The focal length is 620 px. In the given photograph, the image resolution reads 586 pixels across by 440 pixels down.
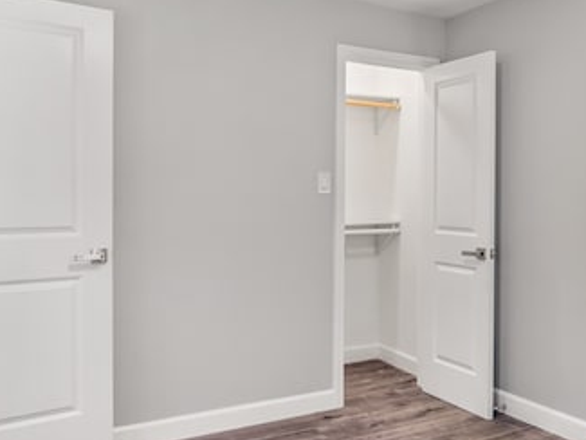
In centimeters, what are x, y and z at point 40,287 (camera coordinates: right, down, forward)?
(-111, 30, 299)

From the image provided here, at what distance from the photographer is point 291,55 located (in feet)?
11.9

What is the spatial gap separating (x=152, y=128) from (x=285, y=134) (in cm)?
74

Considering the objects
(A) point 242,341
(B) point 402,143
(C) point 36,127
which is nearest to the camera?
(C) point 36,127

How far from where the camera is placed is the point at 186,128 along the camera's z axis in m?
3.40

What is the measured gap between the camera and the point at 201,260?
3451 mm

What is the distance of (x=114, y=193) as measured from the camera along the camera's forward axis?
10.7ft

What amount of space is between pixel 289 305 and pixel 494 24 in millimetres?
2104

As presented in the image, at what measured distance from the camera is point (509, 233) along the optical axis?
11.7 ft

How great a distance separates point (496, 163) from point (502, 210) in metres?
0.29

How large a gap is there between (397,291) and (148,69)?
8.10 feet

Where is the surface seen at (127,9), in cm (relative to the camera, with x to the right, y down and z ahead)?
(-82, -106, 326)

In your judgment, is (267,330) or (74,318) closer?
(74,318)

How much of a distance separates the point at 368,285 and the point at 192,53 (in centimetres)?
238

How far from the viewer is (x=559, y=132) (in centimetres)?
321

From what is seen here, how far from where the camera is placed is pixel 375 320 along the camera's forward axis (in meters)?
4.97

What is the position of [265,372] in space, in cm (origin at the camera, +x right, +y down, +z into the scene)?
(-14, 86, 363)

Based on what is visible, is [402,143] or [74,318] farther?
[402,143]

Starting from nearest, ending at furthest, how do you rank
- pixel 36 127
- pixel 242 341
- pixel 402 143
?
1. pixel 36 127
2. pixel 242 341
3. pixel 402 143

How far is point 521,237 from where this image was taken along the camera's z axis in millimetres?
3480

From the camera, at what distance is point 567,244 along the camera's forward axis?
318cm

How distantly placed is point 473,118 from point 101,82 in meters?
2.01

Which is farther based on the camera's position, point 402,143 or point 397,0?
point 402,143
